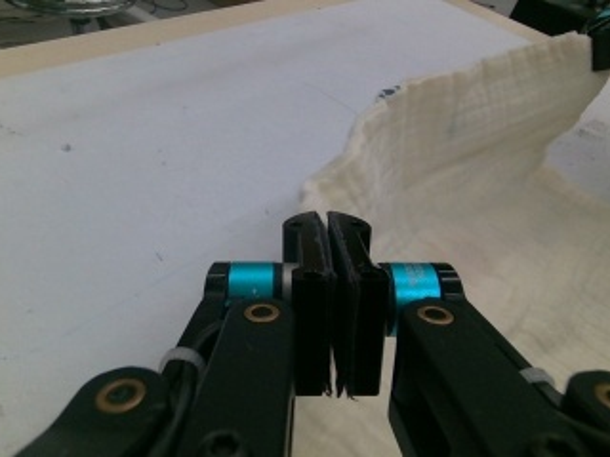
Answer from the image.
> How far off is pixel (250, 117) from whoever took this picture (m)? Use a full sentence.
Measured from the camera, pixel (250, 117) is 0.296 metres away.
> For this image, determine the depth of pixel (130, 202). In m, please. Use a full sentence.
Measured from the camera, pixel (130, 202) is 0.222 metres away.
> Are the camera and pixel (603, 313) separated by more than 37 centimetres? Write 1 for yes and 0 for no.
0
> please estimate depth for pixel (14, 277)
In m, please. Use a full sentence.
The depth of pixel (14, 277) is 0.180 metres.
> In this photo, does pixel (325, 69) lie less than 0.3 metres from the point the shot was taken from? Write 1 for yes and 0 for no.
0
